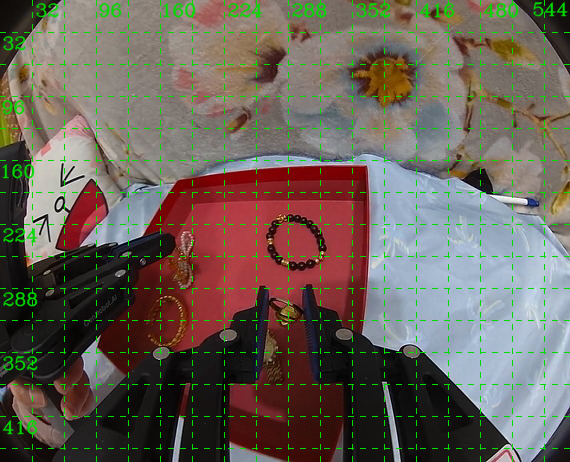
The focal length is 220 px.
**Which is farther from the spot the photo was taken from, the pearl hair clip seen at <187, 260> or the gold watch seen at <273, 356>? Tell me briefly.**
the pearl hair clip

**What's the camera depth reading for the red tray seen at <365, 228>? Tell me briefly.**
Around 167 millimeters.

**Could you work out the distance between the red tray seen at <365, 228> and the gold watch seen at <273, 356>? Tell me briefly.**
Straight line: 125 millimeters.

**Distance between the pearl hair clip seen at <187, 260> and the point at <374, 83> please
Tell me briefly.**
Straight line: 283 millimeters.

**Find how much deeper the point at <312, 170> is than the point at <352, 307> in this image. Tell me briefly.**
by 40 millimeters

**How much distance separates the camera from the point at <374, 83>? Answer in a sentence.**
It's about 173 millimeters away.

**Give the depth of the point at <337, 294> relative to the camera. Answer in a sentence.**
The point at <337, 294> sits about 180 millimeters away.

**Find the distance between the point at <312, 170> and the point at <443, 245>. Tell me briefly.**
Just about 151 millimeters.

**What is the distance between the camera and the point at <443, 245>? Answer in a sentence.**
I'd estimate 176 millimeters.

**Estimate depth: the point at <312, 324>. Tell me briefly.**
Estimated at 85 millimeters.

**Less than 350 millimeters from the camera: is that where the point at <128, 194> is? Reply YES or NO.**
NO

